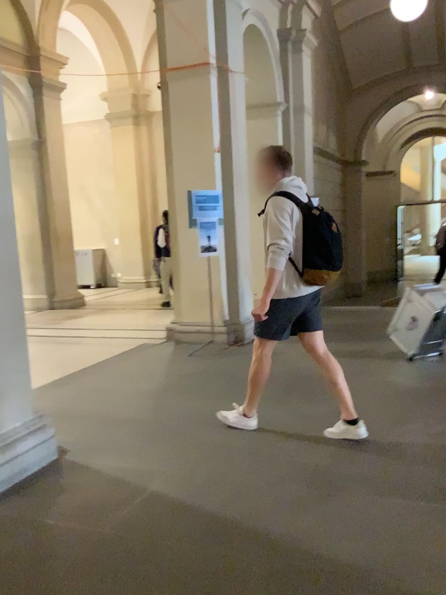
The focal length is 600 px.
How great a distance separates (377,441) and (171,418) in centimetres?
149

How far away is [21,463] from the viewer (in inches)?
135

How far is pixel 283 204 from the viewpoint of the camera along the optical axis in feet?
12.3

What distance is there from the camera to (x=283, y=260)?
3.76m

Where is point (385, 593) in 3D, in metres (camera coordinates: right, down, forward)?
(0.61, 1.12, 2.25)

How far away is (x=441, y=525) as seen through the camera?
2717mm

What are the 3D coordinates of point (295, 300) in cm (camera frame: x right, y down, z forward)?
(45, 2, 377)

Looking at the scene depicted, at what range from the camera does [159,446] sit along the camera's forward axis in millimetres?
3859

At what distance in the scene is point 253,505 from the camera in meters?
2.99

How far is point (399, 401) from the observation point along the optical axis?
4.56 m

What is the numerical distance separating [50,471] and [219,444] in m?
1.07

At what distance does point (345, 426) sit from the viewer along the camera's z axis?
3845 mm

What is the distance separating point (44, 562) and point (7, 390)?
1.23 meters

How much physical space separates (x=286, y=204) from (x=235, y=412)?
4.91 ft

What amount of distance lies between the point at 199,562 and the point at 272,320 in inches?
69.8

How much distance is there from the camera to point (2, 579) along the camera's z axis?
2432mm

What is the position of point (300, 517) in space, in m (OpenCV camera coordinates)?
(0.37, 1.05, 2.85)

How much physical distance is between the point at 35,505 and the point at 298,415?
2025 millimetres
